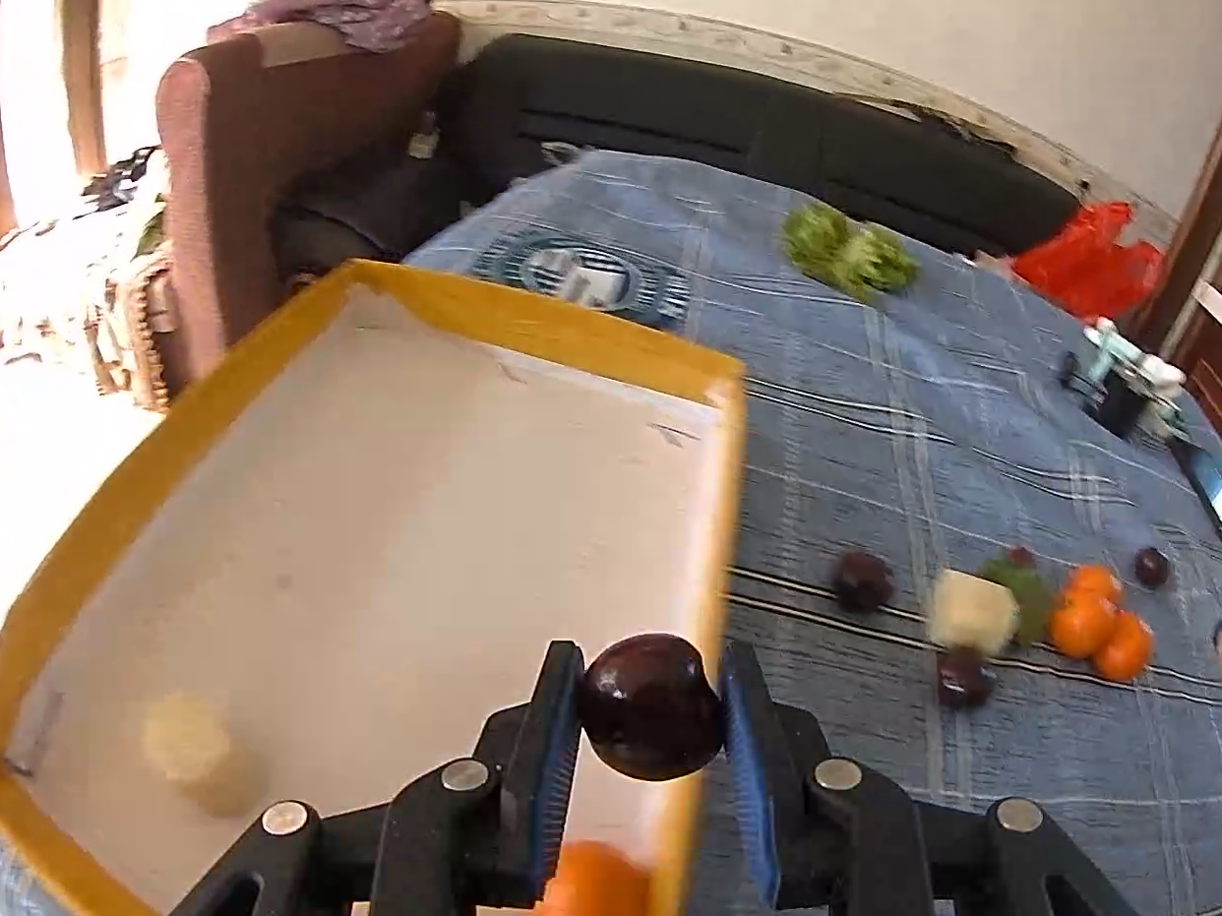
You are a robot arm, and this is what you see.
Question: I'm about to grab the dark purple round plum at (652,707). How wide is it? Measure in centimeters.
Answer: The span of the dark purple round plum at (652,707) from edge to edge is 2.5 cm.

Question: How far away from the viewer does the shallow yellow-rimmed white cardboard tray at (380,509) sit? Measure in centimeters.
Answer: The distance from the camera to the shallow yellow-rimmed white cardboard tray at (380,509) is 23.4 cm.

